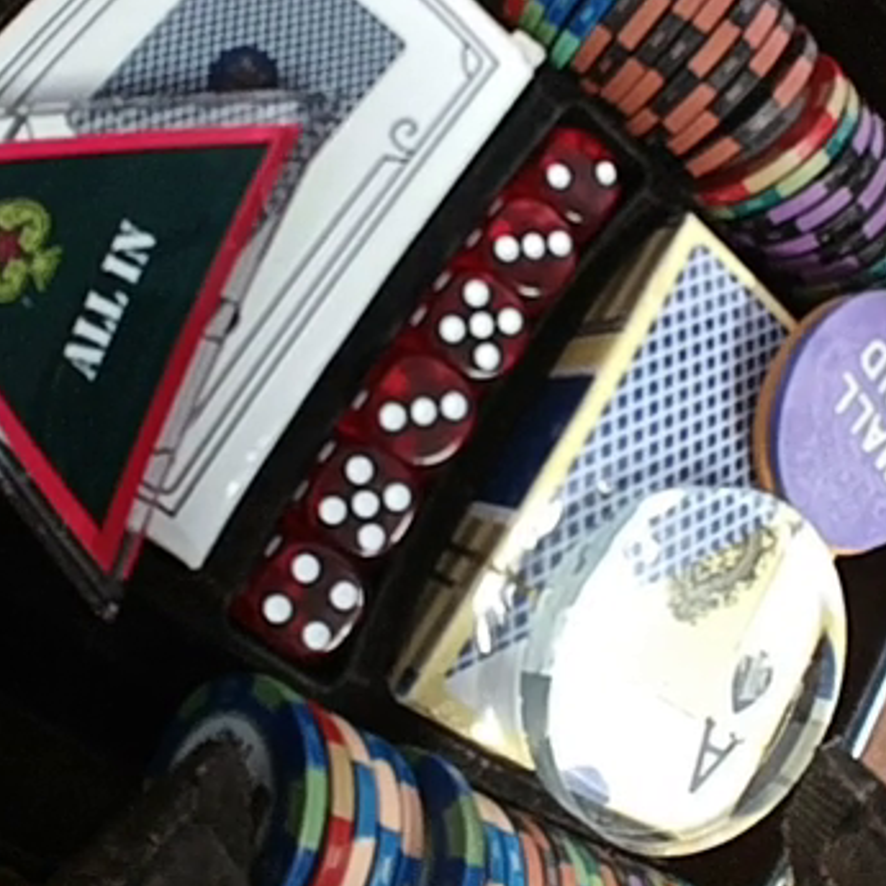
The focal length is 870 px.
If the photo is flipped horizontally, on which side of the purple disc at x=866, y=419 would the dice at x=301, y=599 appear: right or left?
Right
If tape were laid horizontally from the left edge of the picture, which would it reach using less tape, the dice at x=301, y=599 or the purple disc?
The dice
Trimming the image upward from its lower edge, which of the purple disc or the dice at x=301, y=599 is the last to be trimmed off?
The purple disc
